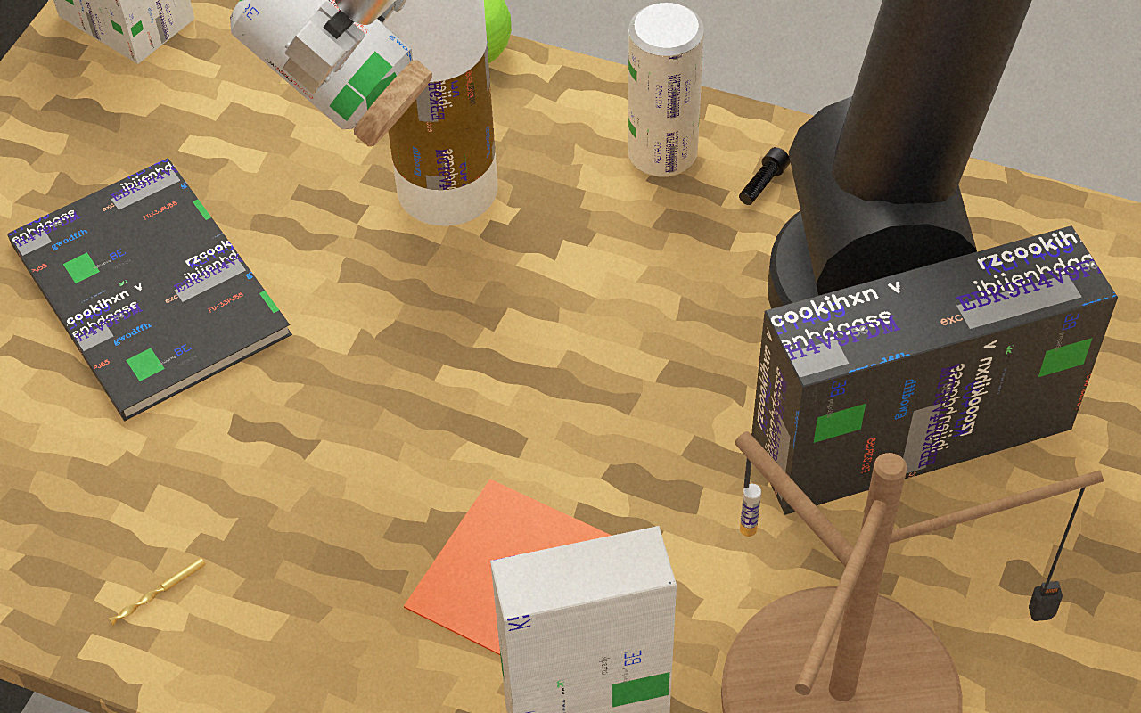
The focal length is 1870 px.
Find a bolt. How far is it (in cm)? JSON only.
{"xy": [765, 174], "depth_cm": 138.9}
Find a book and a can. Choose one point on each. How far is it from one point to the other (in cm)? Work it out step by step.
Book: at (148, 288), depth ≈ 133.9 cm
Can: at (664, 88), depth ≈ 132.8 cm
Difference across the image ≈ 39.5 cm
Depth difference = 133.9 - 132.8 = 1.1 cm
Distance = sqrt(difference across the image^2 + depth difference^2) = sqrt(39.5^2 + 1.1^2) = 39.5 cm
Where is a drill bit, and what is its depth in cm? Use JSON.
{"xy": [162, 587], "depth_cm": 120.2}
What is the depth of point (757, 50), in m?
2.679
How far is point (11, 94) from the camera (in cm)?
147.4
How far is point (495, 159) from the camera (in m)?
1.378
